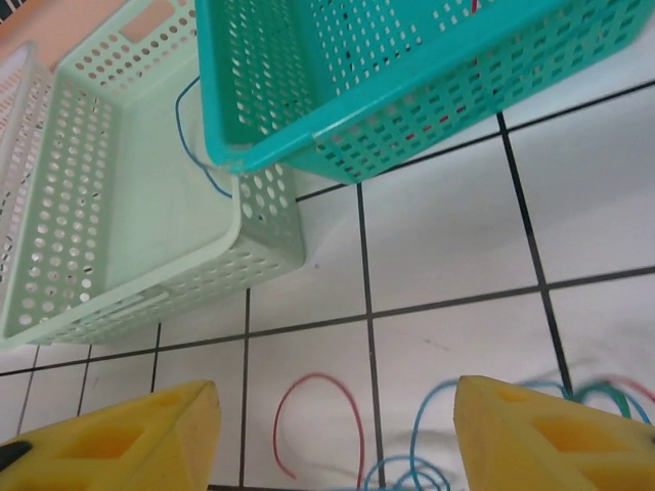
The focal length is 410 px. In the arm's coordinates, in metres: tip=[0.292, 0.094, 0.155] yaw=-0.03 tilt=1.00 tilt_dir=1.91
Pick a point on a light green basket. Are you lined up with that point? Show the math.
Light green basket: pixel (130, 240)
Where the gripper would land if it went straight down: (476, 416)
Gap right in the picture ≈ -0.310 m
Gap up in the picture ≈ 0.178 m
Picture right, in the arm's axes = (cos(yaw), sin(yaw)) = (cos(-0.03), sin(-0.03)) = (1.000, -0.030)
Picture up, in the arm's axes = (-sin(yaw), cos(yaw)) = (0.030, 1.000)
Move = gap right · picture right + gap up · picture up = -0.310 · (1.000, -0.030) + 0.178 · (0.030, 1.000) = (-0.305, 0.187) m
Target = tip + move = (0.292, 0.094) + (-0.305, 0.187) = (-0.013, 0.281) m
Distance to move = √((-0.305)² + 0.187²) = 0.358 m
Lined up (within 0.02 m)? 0.358 ≥ 0.02, so no
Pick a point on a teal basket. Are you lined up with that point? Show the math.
Teal basket: pixel (278, 77)
Where the gripper would land if it went straight down: (476, 416)
Gap right in the picture ≈ -0.088 m
Gap up in the picture ≈ 0.232 m
Picture right, in the arm's axes = (cos(yaw), sin(yaw)) = (cos(-0.03), sin(-0.03)) = (1.000, -0.030)
Picture up, in the arm's axes = (-sin(yaw), cos(yaw)) = (0.030, 1.000)
Move = gap right · picture right + gap up · picture up = -0.088 · (1.000, -0.030) + 0.232 · (0.030, 1.000) = (-0.081, 0.235) m
Target = tip + move = (0.292, 0.094) + (-0.081, 0.235) = (0.211, 0.329) m
Distance to move = √((-0.081)² + 0.235²) = 0.249 m
Lined up (within 0.02 m)? 0.249 ≥ 0.02, so no
